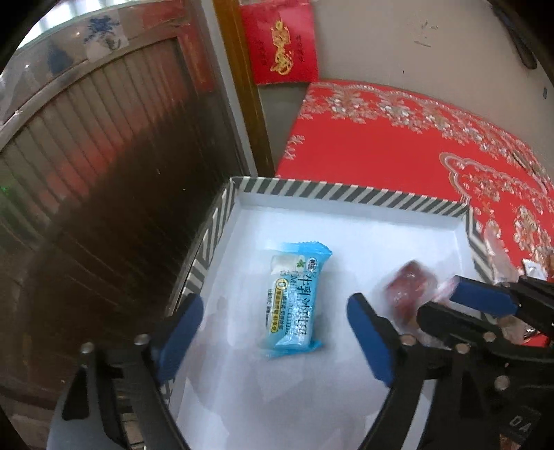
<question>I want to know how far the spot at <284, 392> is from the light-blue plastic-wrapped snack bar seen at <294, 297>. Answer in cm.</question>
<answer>7</answer>
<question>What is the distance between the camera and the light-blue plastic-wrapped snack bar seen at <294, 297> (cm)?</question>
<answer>13</answer>
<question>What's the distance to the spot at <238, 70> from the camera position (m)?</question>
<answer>0.40</answer>
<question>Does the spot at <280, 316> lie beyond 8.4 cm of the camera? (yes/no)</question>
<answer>yes</answer>
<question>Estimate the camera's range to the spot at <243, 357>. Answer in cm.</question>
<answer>13</answer>
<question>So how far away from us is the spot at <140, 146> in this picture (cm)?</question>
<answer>26</answer>
